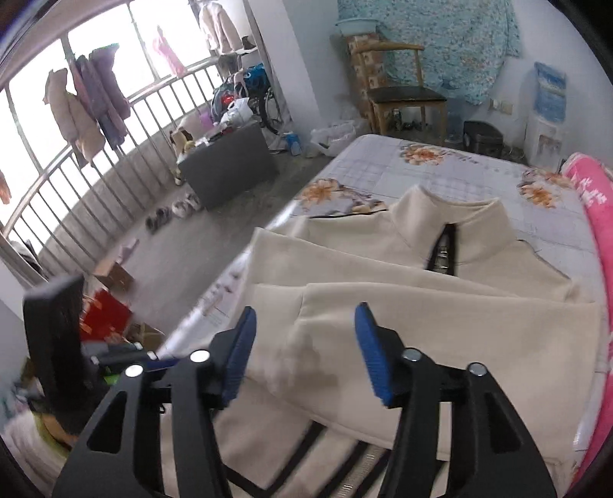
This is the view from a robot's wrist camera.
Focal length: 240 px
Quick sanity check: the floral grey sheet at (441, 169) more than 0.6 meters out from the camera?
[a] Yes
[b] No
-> b
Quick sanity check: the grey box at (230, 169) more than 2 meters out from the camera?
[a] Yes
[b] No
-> b
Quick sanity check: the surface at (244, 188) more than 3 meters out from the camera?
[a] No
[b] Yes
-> a
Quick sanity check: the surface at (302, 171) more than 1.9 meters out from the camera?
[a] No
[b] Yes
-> a
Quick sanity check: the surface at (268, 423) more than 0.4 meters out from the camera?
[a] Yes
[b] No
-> b
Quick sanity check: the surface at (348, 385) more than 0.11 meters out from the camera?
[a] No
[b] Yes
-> b
